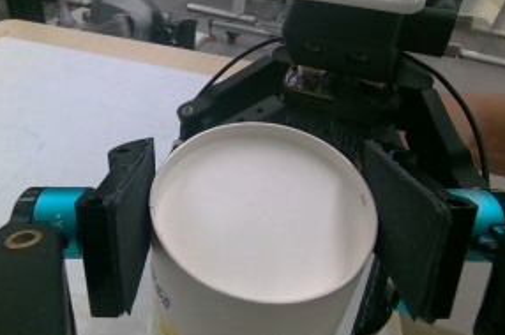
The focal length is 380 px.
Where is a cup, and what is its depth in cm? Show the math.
Pixel: (262, 208)
Endpoints: (152, 249), (371, 249)
Span in the image = 371 − 152 = 219 px
Real span ≈ 4.9 cm
Depth = focal length × real span ÷ span in the image = 380 × 4.9 ÷ 219 = 8.5 cm
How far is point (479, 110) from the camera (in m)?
0.25
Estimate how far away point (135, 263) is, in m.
0.09
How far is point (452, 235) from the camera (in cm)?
7.1
